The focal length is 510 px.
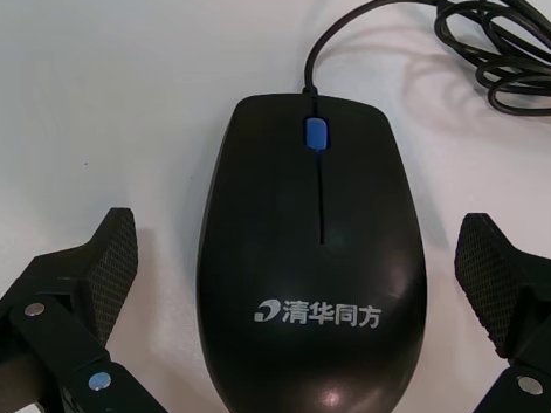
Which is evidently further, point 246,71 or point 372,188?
point 246,71

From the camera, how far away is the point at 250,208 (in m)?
0.138

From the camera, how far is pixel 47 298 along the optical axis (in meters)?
0.102

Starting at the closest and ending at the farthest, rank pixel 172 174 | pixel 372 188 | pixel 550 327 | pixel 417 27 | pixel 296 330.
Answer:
pixel 550 327, pixel 296 330, pixel 372 188, pixel 172 174, pixel 417 27

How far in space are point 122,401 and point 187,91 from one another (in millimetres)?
138

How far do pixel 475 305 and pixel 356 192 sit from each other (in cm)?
4.5

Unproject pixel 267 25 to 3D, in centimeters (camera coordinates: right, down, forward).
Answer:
(-0.3, -7.6, 21.1)

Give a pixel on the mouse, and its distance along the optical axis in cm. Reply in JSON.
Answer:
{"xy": [312, 274], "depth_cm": 12.8}

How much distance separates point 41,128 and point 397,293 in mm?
132

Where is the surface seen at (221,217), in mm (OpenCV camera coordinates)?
(-15, 3, 140)

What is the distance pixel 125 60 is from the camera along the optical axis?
195 mm

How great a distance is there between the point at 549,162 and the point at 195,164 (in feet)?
0.440

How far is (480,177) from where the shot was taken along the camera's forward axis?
19.0cm

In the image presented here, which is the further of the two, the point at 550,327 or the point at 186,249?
the point at 186,249

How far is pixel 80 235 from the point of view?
16.3 centimetres

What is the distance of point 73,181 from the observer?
0.560 feet

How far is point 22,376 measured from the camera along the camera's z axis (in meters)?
0.096

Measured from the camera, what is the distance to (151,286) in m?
0.160
